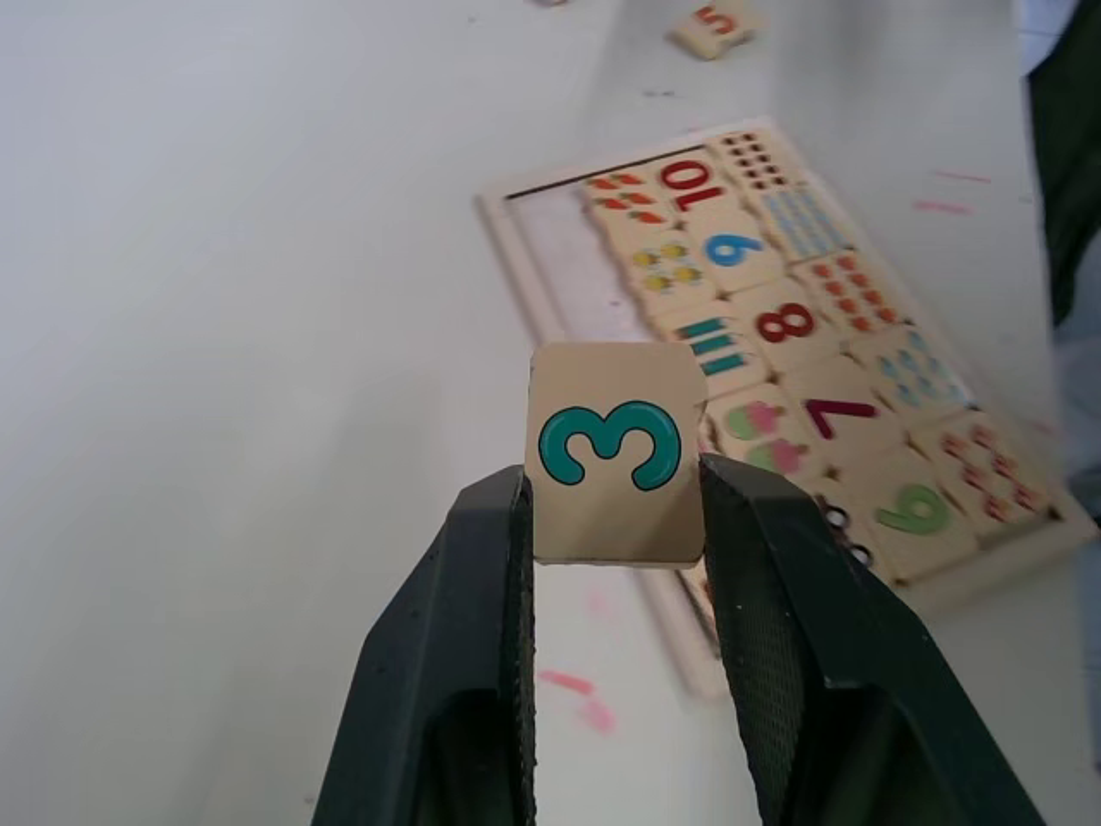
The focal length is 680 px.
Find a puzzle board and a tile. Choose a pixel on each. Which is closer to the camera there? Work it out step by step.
Puzzle board: pixel (706, 240), depth ≈ 24.9 cm
Tile: pixel (728, 357), depth ≈ 22.3 cm
Compare the depths: 22.3 < 24.9
Answer: tile
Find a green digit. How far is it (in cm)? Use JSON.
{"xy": [922, 515], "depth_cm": 19.6}
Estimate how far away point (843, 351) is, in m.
0.225
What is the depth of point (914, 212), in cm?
26.2
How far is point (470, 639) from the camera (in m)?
0.062
